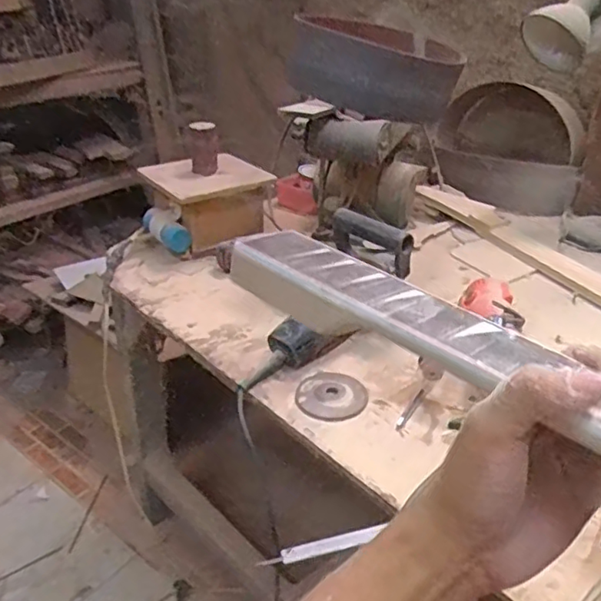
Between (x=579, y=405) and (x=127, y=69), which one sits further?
(x=127, y=69)

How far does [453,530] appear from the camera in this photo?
0.288 m

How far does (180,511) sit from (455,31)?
1272 mm

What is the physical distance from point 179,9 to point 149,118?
0.365 m

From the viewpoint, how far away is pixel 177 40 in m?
1.868

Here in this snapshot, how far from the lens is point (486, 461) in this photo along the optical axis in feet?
0.904

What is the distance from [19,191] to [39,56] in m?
0.426

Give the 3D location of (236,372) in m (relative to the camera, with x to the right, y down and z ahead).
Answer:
(-0.083, 0.093, 0.762)

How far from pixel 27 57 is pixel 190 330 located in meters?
1.225

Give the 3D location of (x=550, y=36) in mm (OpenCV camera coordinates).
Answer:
(435, -459, 1022)

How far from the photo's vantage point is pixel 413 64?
87.1cm

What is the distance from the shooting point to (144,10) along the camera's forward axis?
5.784ft

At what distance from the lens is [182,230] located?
104.5 cm

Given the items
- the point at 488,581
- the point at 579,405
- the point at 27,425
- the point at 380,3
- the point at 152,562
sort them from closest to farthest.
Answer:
1. the point at 579,405
2. the point at 488,581
3. the point at 152,562
4. the point at 380,3
5. the point at 27,425

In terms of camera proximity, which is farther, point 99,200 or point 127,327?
point 99,200

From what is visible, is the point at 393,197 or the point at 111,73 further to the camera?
the point at 111,73

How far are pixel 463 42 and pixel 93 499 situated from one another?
141.9cm

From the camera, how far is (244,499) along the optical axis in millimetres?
1398

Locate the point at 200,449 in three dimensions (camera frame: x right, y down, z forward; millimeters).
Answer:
(-250, 372, 1463)

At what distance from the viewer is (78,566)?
1.311 metres

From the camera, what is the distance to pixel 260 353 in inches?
31.67

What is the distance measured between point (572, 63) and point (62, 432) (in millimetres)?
1553

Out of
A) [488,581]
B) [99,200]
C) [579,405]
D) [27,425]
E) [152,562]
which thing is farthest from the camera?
[99,200]
